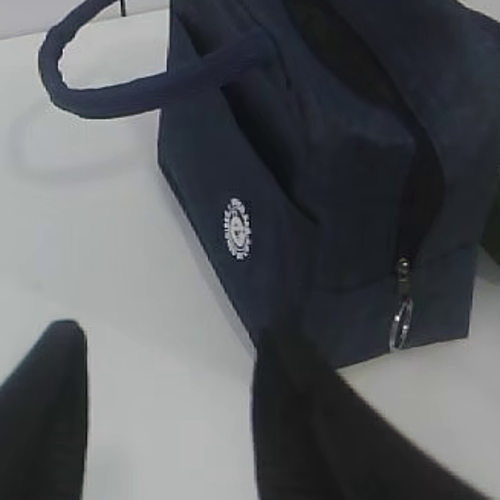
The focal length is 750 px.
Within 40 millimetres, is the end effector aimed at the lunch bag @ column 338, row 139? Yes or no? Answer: No
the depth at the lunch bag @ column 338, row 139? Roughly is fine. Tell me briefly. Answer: It's roughly 331 millimetres from the lens.
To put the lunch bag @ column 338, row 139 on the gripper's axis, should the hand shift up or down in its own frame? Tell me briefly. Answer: Move the gripper down.
